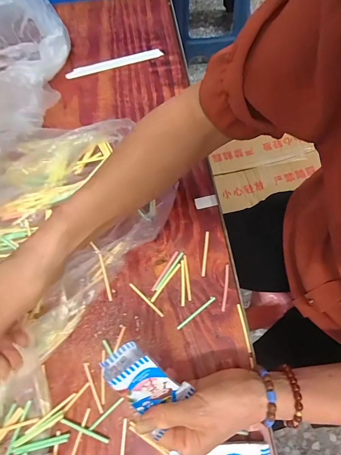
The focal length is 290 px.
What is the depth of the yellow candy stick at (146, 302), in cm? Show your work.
Endpoints: (129, 283), (163, 316)
Physical size ≈ 6.2 cm
Apparent size = √((163 − 129)² + (316 − 283)²) = 47 px
Distance = focal length × physical size / apparent size = 290 × 6.2 / 47 = 38.3 cm
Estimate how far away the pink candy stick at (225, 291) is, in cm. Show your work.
Endpoints: (228, 264), (222, 312)
Physical size ≈ 6.5 cm
Apparent size = √((228 − 222)² + (312 − 264)²) = 48 px
Distance = focal length × physical size / apparent size = 290 × 6.5 / 48 = 39.3 cm
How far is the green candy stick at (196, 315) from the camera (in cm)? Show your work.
Endpoints: (177, 329), (215, 297)
Physical size ≈ 6.4 cm
Apparent size = √((215 − 177)² + (329 − 297)²) = 50 px
Distance = focal length × physical size / apparent size = 290 × 6.4 / 50 = 37.1 cm
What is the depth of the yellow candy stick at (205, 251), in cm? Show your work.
Endpoints: (207, 231), (203, 277)
Physical size ≈ 6.3 cm
Apparent size = √((207 − 203)² + (277 − 231)²) = 46 px
Distance = focal length × physical size / apparent size = 290 × 6.3 / 46 = 39.7 cm
